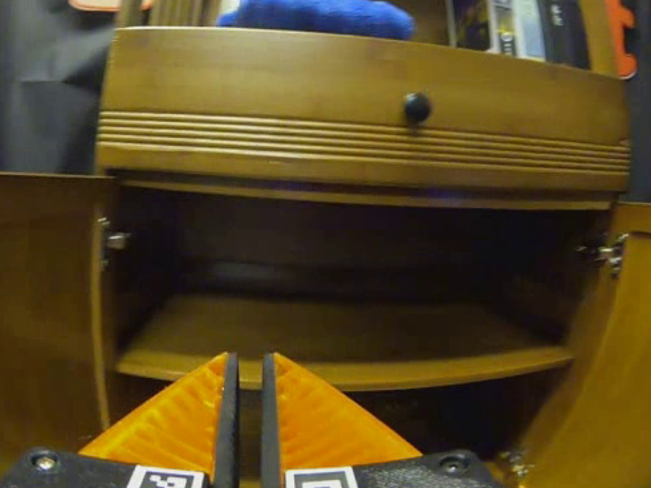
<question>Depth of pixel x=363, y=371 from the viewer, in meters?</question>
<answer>0.442 metres, roughly.</answer>
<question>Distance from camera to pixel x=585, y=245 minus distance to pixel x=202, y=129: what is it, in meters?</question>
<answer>Close to 0.116 metres.</answer>
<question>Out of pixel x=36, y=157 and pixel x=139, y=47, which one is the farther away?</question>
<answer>pixel x=36, y=157</answer>
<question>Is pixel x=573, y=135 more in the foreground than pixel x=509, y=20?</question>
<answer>yes</answer>
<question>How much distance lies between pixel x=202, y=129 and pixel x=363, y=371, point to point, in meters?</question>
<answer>About 0.323 metres, straight-line.</answer>
